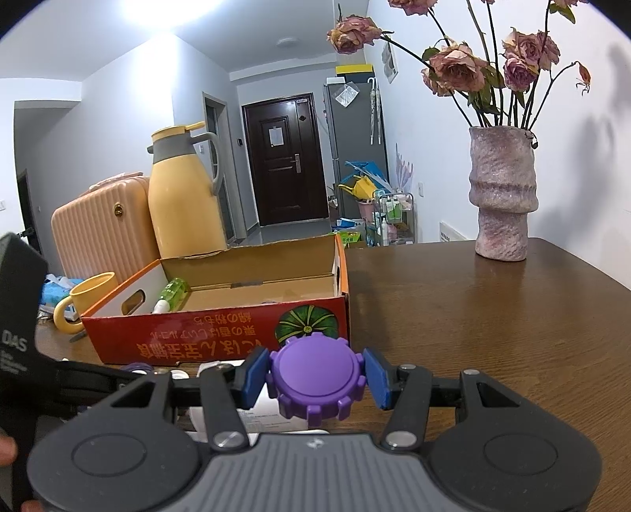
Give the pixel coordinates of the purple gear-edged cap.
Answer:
(314, 380)

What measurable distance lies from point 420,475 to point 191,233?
54.2 cm

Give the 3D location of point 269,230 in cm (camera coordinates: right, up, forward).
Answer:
(-72.9, 83.2, 449.6)

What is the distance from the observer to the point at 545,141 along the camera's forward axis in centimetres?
46.3

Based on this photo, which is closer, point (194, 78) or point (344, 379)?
point (344, 379)

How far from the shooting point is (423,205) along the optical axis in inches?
66.82

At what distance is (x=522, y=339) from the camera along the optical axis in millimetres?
257

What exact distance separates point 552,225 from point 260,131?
460.3 cm

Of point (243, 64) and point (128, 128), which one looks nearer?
point (128, 128)

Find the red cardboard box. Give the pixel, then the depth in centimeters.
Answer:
(221, 338), 27.3 centimeters

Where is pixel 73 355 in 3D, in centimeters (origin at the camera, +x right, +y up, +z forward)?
(-37.4, -11.0, 32.7)

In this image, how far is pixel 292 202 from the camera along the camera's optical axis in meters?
4.593

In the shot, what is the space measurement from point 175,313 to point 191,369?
70 mm

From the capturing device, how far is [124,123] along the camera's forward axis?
2.243 meters

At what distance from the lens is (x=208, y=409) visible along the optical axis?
6.9 centimetres

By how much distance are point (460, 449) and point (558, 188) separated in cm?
70.2

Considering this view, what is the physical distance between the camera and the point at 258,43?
277.6 cm

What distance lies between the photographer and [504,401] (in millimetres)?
69

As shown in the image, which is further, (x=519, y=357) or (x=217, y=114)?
(x=217, y=114)
